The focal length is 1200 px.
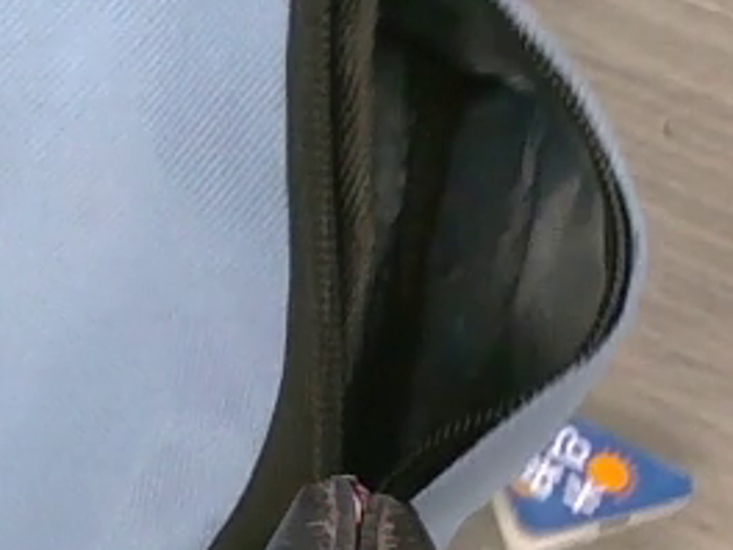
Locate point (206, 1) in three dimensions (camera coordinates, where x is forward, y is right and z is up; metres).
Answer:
(0.172, -0.022, 0.038)

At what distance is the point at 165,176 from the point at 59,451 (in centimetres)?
4.2

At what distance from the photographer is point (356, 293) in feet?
0.54

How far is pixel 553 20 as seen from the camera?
26.9 centimetres

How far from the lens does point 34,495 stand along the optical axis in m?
0.17

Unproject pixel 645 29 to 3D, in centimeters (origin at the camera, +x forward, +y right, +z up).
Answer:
(26.6, 6.1, 5.3)

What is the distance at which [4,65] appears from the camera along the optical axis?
0.18 m

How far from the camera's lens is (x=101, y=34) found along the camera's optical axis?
0.17 metres

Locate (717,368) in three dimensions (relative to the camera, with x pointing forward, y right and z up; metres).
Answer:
(0.248, 0.073, -0.020)

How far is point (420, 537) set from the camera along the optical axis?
0.408ft

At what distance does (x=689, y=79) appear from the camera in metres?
0.26

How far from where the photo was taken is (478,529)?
0.803 feet

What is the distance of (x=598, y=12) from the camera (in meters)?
0.27
